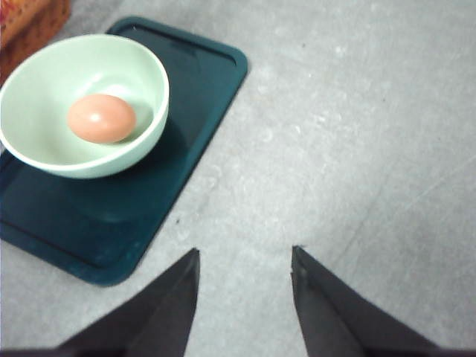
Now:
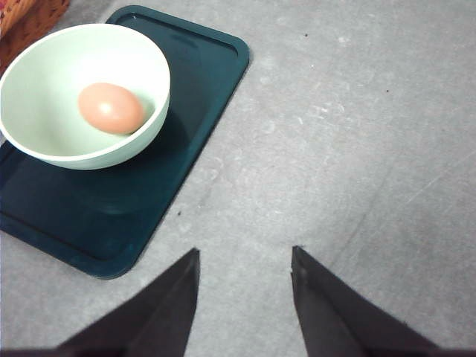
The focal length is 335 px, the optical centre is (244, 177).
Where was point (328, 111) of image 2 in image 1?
[325, 119]
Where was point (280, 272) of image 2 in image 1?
[278, 279]
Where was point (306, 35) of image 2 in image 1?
[303, 45]
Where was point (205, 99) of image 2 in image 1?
[204, 108]
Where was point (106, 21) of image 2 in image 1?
[106, 31]
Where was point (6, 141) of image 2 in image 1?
[5, 150]
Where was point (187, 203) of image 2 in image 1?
[185, 211]
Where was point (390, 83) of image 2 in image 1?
[387, 93]
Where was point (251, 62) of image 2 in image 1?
[249, 71]
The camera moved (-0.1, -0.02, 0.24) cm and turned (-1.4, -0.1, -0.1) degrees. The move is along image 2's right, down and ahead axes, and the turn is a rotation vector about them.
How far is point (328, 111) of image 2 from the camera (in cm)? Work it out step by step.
In image 1: (325, 119)
Lens distortion: small
With the camera's turn undone = (325, 119) rotated by (1.4, 0.1, 0.1) degrees = (326, 111)
Parallax in x = 326 - 328 = -2 px, too small to triangulate
Depth by eye ≈ 33.1 cm
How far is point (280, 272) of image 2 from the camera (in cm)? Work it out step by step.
In image 1: (278, 279)
Lens distortion: small
With the camera's turn undone = (278, 279) rotated by (1.4, 0.1, 0.1) degrees = (278, 270)
Parallax in x = 278 - 280 = -2 px, too small to triangulate
Depth by eye ≈ 26.8 cm
